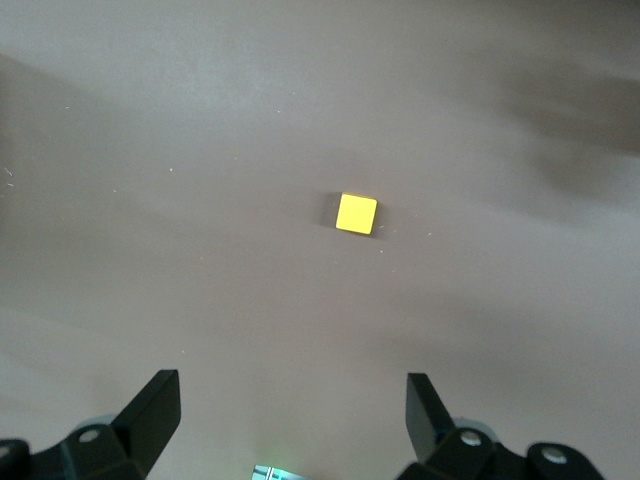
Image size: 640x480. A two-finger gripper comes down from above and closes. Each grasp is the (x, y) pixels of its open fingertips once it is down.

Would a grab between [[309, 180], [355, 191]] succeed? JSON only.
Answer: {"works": false, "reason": "finger_hits_object"}

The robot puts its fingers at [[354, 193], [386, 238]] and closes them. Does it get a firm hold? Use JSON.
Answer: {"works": false, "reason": "finger_hits_object"}

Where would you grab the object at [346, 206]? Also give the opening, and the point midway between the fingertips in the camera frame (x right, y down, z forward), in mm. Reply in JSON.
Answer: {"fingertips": [[333, 207], [379, 217]], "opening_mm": 71, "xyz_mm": [51, -44, 588]}

